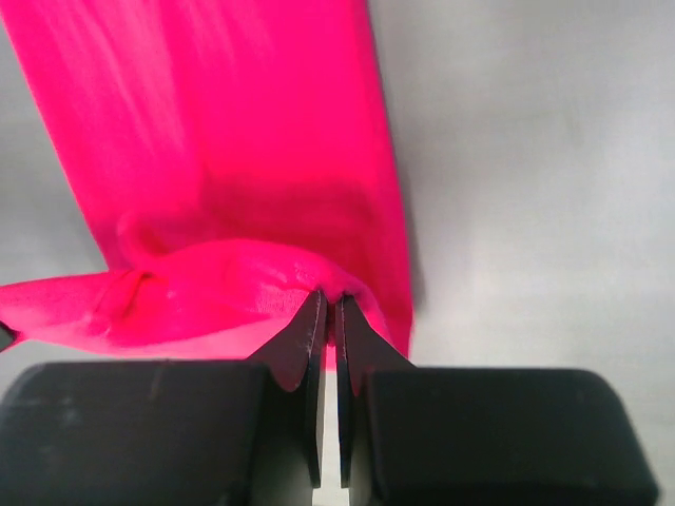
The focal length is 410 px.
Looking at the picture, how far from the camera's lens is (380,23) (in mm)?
173

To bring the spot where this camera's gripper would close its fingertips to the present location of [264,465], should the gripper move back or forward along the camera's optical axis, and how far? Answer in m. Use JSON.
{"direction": "back", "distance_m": 0.108}

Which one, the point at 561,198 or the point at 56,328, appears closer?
the point at 561,198

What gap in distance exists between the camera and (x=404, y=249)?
0.207m

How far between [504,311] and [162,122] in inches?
8.16

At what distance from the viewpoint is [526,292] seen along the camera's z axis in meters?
0.198

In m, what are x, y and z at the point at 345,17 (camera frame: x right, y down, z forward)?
(0.003, -0.099, 0.172)

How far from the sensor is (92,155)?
25.3 cm

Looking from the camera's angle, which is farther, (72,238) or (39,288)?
(72,238)

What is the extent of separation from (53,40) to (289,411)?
0.900 ft

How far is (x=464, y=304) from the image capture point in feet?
0.697

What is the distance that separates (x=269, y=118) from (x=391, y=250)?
0.089 metres

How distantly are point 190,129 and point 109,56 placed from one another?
0.196 feet

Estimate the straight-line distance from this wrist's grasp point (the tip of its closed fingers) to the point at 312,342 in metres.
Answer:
0.055

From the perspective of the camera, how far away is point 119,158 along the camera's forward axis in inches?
9.70

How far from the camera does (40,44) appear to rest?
0.765ft

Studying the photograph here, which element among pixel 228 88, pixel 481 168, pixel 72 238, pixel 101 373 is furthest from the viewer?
pixel 72 238

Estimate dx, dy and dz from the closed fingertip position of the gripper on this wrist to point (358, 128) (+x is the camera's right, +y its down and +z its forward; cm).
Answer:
(1.1, -7.5, 4.0)

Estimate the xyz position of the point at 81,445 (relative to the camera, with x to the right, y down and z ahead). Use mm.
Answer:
(-19, 15, 31)

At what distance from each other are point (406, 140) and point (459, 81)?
3.3cm

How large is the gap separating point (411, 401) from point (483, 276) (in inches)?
7.16

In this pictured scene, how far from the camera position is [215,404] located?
0.033m

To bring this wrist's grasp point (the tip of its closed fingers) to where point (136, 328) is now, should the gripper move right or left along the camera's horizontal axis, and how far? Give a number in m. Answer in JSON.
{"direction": "left", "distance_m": 0.097}

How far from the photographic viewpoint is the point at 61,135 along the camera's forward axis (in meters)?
0.255

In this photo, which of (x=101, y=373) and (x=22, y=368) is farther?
(x=22, y=368)

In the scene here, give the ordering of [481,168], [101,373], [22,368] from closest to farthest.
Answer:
[101,373]
[481,168]
[22,368]

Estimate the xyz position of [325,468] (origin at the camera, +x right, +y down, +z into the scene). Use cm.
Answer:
(-0.4, 5.6, 10.7)
